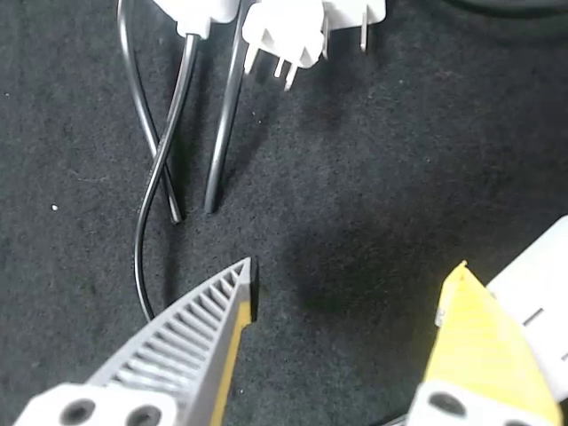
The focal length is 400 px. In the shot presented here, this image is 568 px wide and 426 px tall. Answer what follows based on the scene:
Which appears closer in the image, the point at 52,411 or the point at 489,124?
the point at 52,411

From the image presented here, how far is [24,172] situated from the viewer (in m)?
0.18

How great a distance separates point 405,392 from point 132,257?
0.11 metres

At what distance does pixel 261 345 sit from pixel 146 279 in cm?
5.2

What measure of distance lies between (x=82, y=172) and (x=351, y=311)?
121 millimetres

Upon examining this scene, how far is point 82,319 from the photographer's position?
165 millimetres

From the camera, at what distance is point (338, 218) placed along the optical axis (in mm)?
140

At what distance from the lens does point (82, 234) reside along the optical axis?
16.7cm

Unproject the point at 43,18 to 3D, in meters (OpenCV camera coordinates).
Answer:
(-0.103, -0.084, 0.179)

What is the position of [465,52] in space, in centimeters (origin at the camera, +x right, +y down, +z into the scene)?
(6.2, -5.0, 13.2)

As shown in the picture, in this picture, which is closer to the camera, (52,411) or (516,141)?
(52,411)

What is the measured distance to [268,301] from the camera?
145mm

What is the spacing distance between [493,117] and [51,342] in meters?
0.19

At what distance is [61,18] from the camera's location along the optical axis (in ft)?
0.58

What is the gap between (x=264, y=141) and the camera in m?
0.15

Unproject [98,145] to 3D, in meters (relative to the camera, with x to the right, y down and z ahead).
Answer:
(-0.073, -0.026, 0.168)

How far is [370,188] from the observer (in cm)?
13.7

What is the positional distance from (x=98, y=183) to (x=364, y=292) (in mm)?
114

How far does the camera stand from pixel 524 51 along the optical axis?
12.7cm
